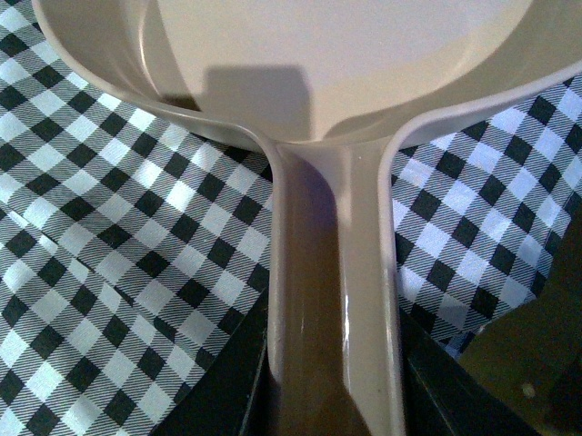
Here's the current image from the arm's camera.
Of point (137, 15) and point (46, 418), which lies nearer to the camera?
=> point (46, 418)
Please report the distance between the lens and point (430, 146). (Unit: cm)
=> 14.9 centimeters
Not the pixel distance, the real one: how far is point (430, 146) from point (566, 122), in cm?
=> 6.0 centimeters
How far off is point (414, 254) from whoever took this picture, in cm?
=> 14.1 centimeters
Next, the distance between point (137, 15) and point (46, 418). (Unit: cm)
=> 17.6 centimeters
Where along the depth axis is point (481, 125), counting from the camera, in cm?
=> 15.0 centimeters
What's the depth to point (207, 208), in cm?
=> 14.8 centimeters
